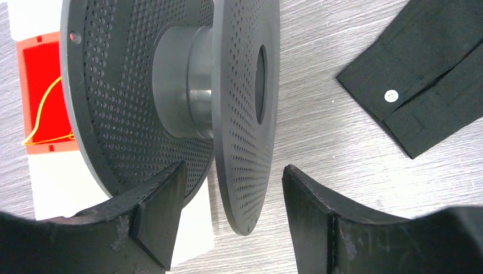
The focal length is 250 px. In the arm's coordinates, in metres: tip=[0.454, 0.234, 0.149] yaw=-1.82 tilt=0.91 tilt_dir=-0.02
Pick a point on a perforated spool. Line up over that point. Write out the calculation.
Perforated spool: at (181, 97)
Where the gripper would land: (267, 156)
Error right in the picture ≈ -0.027 m
Error up in the picture ≈ 0.043 m
Picture right, in the arm's axes = (cos(yaw), sin(yaw)) = (cos(-1.82), sin(-1.82)) = (-0.247, -0.969)
Picture up, in the arm's axes = (-sin(yaw), cos(yaw)) = (0.969, -0.247)
Move = error right * picture right + error up * picture up = -0.027 * (-0.247, -0.969) + 0.043 * (0.969, -0.247) = (0.048, 0.016) m
Target = tip + move = (0.454, 0.234) + (0.048, 0.016) = (0.502, 0.250) m
Length of the move = sqrt(0.048^2 + 0.016^2) = 0.051 m
Lined up already (within 0.02 m)? 0.051 >= 0.02, so no
